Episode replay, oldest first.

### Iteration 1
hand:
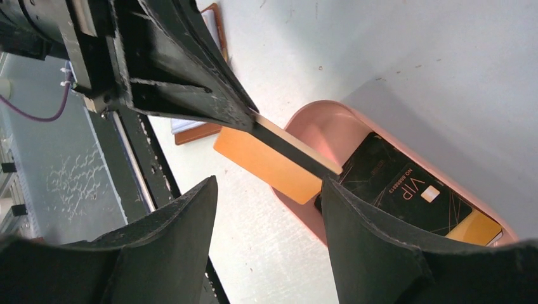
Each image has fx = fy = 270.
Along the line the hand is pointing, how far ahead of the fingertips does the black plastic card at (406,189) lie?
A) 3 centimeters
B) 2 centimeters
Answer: A
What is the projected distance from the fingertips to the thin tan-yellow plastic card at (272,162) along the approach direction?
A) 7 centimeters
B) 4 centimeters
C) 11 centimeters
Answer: B

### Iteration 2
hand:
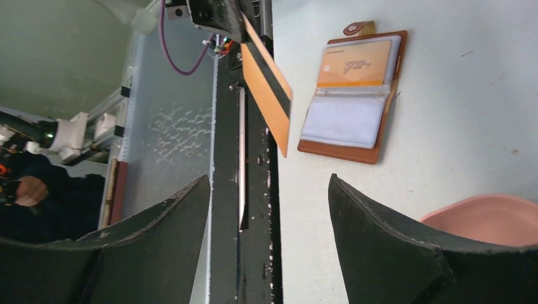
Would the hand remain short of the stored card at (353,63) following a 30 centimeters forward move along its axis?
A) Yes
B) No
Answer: B

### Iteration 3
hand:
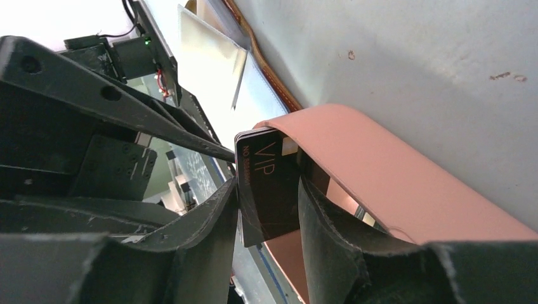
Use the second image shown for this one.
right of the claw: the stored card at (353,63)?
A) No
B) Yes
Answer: B
